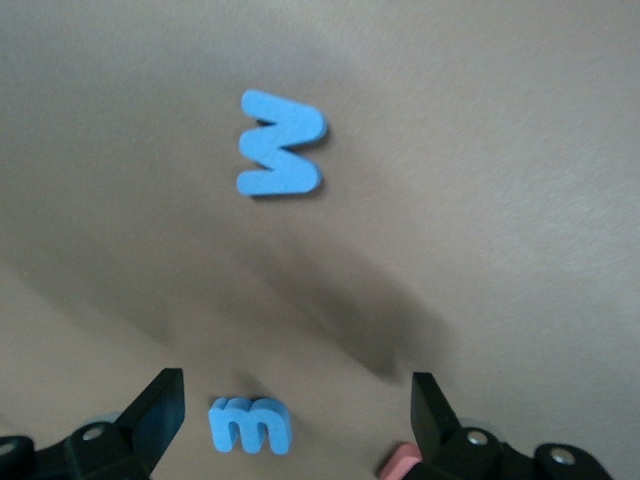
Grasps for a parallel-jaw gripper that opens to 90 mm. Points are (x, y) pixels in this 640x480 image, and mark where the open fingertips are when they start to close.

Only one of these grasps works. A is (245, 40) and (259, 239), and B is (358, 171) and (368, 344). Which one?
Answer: A

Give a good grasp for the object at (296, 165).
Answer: [[203, 128], [371, 152]]

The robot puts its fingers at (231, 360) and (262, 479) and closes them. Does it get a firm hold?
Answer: Yes

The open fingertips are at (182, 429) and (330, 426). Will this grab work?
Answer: Yes

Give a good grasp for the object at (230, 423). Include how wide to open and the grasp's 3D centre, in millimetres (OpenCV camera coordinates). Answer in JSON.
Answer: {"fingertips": [[245, 380], [259, 464]], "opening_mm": 46, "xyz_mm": [-33, 84, 181]}

